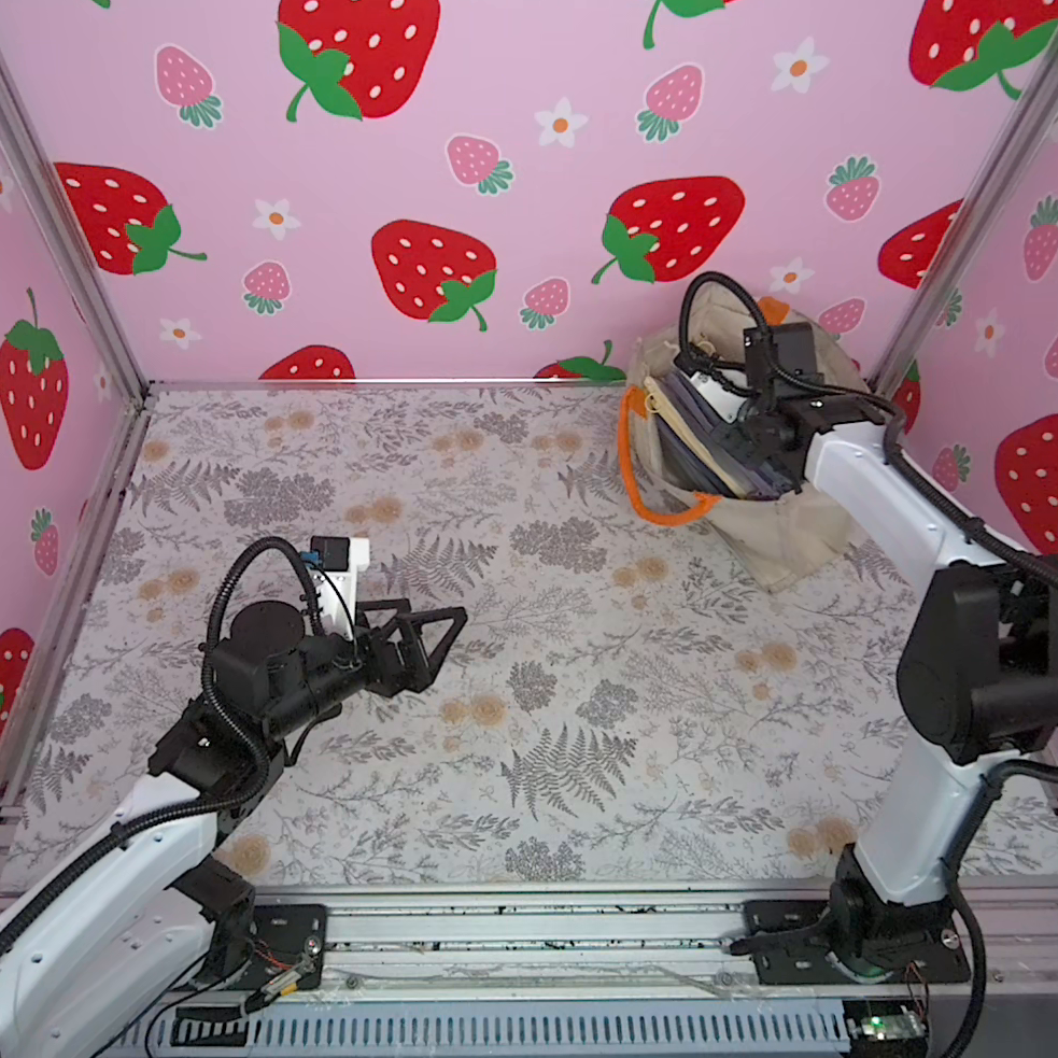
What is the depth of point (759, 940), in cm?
75.4
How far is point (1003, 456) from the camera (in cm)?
100.3
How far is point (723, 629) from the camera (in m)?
0.977
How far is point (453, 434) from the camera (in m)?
1.184
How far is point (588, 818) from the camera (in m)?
0.838
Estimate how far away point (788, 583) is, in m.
1.012
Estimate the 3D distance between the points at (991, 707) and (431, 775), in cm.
55.0
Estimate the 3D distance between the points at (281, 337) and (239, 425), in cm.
14.9
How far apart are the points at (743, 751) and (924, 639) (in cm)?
40.4
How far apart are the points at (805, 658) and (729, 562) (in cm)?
15.1
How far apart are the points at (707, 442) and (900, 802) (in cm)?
46.1
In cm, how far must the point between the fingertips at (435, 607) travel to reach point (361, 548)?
10.9
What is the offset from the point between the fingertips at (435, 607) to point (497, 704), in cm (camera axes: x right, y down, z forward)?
6.6, 13.9, 14.3
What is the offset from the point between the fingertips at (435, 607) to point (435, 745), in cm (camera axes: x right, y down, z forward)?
-0.5, 17.6, 11.4
